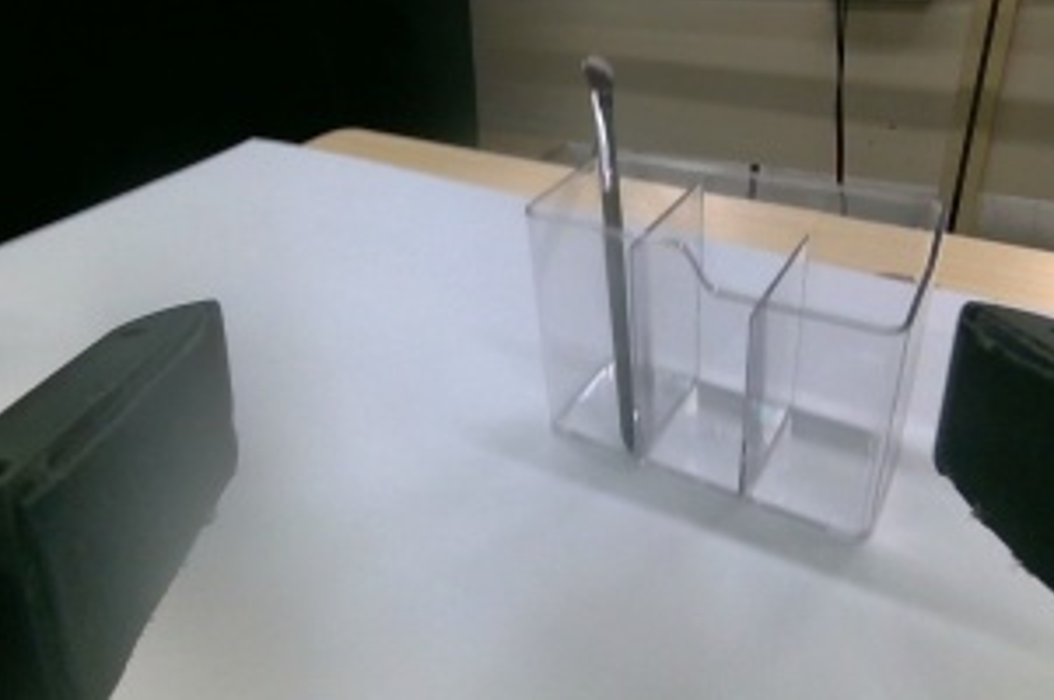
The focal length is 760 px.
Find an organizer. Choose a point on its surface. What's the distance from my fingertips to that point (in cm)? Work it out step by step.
Where the fingertips would meet: at (576, 336), depth ≈ 11.2 cm
Organizer: at (779, 257), depth ≈ 27.6 cm
Ahead = object depth - fingertip depth = 27.6 - 11.2 = 16.4 cm
Right of the fingertips ≈ 8.7 cm
Down from the fingertips ≈ -1.7 cm
Total distance = √(ahead² + right² + down²) = √(16.4² + 8.7² + (-1.7)²) = 18.6 cm
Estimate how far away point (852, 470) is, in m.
0.245
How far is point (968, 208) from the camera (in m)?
1.378
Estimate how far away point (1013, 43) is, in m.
1.217
